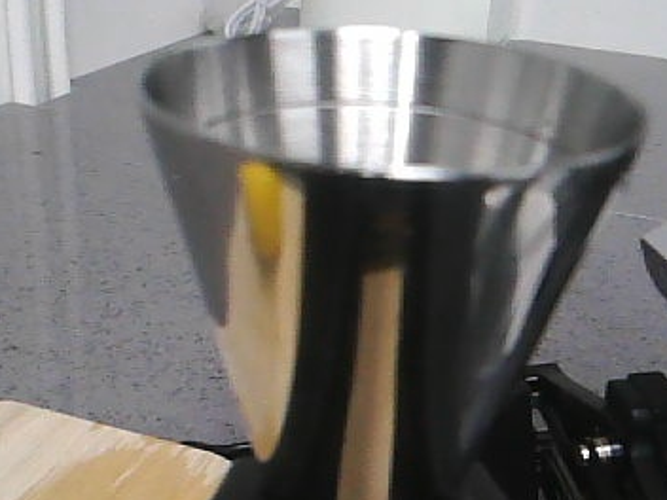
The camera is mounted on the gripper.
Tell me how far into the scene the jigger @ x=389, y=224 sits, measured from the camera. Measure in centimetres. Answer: ~7.0 cm.
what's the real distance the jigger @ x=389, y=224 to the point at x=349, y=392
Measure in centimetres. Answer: ~1.8 cm.
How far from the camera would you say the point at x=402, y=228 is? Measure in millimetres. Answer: ~70 mm.
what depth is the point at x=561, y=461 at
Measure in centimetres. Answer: ~30.5 cm.
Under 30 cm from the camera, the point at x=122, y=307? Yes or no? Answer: No.
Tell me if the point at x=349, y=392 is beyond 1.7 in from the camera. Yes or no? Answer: Yes.
